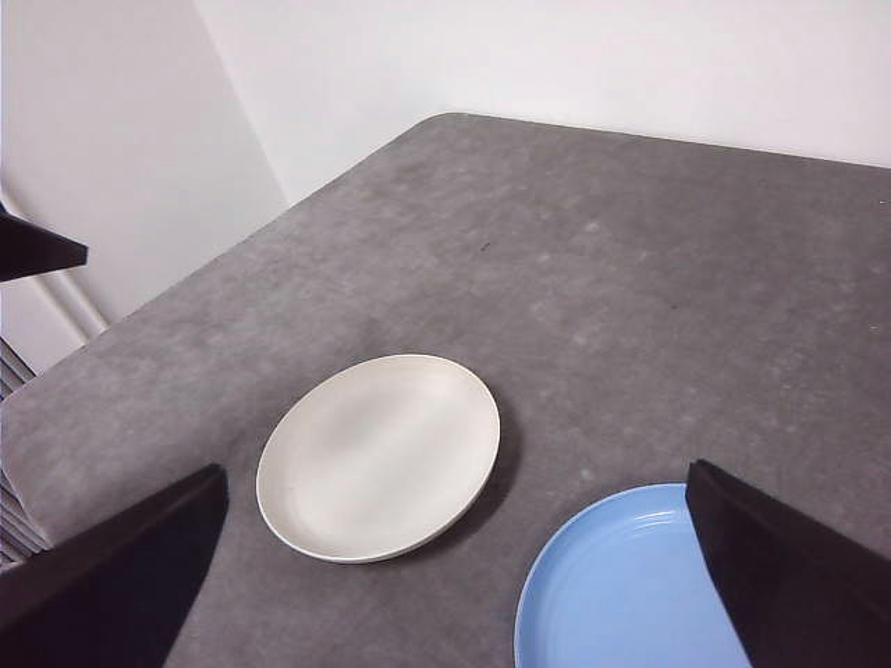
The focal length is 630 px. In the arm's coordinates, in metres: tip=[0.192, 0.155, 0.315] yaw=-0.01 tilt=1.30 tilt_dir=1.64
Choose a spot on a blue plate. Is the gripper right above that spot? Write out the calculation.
Blue plate: at (620, 592)
Going straight down, the gripper lands: below the picture
Error right in the picture ≈ 0.028 m
Error up in the picture ≈ 0.134 m
Picture right, in the arm's axes = (cos(yaw), sin(yaw)) = (cos(-0.01), sin(-0.01)) = (1.000, -0.010)
Picture up, in the arm's axes = (-sin(yaw), cos(yaw)) = (0.010, 1.000)
Move = error right × picture right + error up × picture up = 0.028 × (1.000, -0.010) + 0.134 × (0.010, 1.000) = (0.029, 0.134) m
Goal = tip + move = (0.192, 0.155) + (0.029, 0.134) = (0.221, 0.289) m
Length of the move = √(0.029² + 0.134²) = 0.137 m
Lined up (within 0.02 m)? 0.137 ≥ 0.02, so no
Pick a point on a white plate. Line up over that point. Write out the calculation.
White plate: at (382, 455)
Going straight down, the gripper lands: below the picture
Error right in the picture ≈ -0.139 m
Error up in the picture ≈ 0.269 m
Picture right, in the arm's axes = (cos(yaw), sin(yaw)) = (cos(-0.01), sin(-0.01)) = (1.000, -0.010)
Picture up, in the arm's axes = (-sin(yaw), cos(yaw)) = (0.010, 1.000)
Move = error right × picture right + error up × picture up = -0.139 × (1.000, -0.010) + 0.269 × (0.010, 1.000) = (-0.136, 0.270) m
Goal = tip + move = (0.192, 0.155) + (-0.136, 0.270) = (0.056, 0.425) m
Length of the move = √((-0.136)² + 0.270²) = 0.302 m
Lined up already (within 0.02 m)? 0.302 ≥ 0.02, so no
